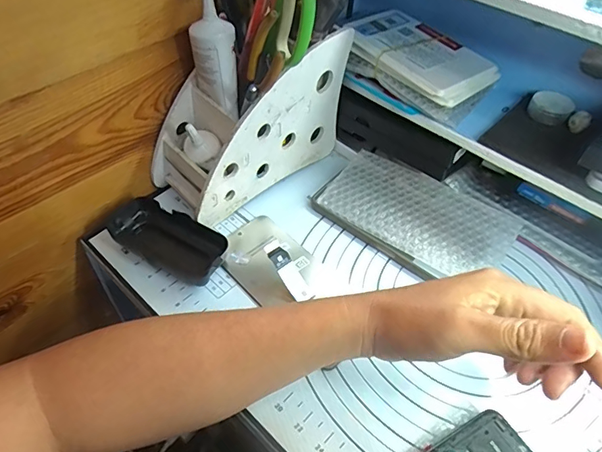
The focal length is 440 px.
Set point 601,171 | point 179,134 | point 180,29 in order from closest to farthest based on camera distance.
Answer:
point 601,171, point 180,29, point 179,134

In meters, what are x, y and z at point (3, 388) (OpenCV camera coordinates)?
(-0.182, 0.099, 0.262)

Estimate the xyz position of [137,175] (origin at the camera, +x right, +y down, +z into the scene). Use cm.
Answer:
(-15.9, -4.9, 42.2)

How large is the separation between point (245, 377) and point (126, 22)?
273 mm

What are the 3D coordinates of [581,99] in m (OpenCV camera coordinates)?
(0.247, -0.112, 0.407)

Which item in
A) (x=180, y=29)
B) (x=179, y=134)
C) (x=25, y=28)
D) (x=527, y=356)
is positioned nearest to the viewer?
(x=527, y=356)

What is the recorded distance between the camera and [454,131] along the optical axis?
39.8 cm

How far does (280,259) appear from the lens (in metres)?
0.380

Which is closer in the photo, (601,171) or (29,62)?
(29,62)

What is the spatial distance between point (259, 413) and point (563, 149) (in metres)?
0.325

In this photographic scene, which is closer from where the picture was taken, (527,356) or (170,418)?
(527,356)

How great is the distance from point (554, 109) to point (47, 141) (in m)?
0.423

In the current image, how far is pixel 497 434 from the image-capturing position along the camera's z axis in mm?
309

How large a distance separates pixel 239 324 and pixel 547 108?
322mm

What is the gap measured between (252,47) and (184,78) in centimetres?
7.8

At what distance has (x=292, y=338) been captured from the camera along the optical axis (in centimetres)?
28.6

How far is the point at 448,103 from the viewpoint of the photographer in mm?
389

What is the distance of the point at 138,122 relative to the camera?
38.9 cm

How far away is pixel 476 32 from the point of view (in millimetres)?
451

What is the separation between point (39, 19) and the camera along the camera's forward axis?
0.280 meters

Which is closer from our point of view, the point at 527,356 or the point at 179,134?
the point at 527,356

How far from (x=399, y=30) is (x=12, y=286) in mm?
435

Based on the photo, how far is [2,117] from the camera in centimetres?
30.0
